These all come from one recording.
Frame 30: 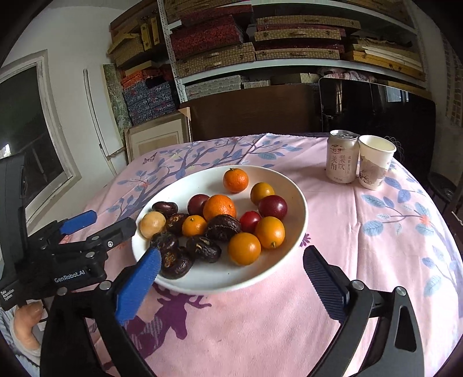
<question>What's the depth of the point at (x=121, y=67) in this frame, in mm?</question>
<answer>1037 mm.</answer>
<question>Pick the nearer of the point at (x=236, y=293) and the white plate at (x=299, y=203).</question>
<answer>The point at (x=236, y=293).</answer>
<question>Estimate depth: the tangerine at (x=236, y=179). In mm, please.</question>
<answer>300 mm.</answer>
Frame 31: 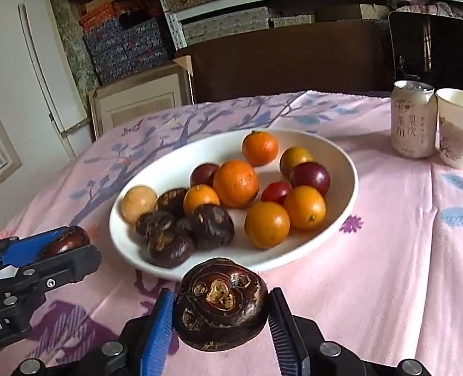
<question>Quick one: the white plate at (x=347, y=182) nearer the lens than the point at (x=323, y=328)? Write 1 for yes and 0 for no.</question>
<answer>0</answer>
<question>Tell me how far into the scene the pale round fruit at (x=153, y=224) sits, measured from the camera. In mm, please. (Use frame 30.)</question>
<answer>232 mm.</answer>
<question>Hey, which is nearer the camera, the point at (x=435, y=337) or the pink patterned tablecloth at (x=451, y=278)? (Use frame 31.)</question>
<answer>The point at (x=435, y=337).</answer>
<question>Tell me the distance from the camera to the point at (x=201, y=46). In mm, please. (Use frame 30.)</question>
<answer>772 mm.</answer>
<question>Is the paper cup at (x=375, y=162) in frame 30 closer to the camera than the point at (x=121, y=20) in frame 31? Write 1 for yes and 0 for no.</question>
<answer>1</answer>
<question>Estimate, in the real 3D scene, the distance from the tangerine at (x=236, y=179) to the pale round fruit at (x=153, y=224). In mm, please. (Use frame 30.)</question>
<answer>152 mm.</answer>
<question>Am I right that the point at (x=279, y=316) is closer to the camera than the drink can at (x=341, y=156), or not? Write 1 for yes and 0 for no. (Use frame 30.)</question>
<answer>1</answer>
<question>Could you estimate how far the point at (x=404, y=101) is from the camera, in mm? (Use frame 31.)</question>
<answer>281 mm.</answer>
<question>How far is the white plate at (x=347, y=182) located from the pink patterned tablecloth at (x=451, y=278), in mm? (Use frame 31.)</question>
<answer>130 mm.</answer>
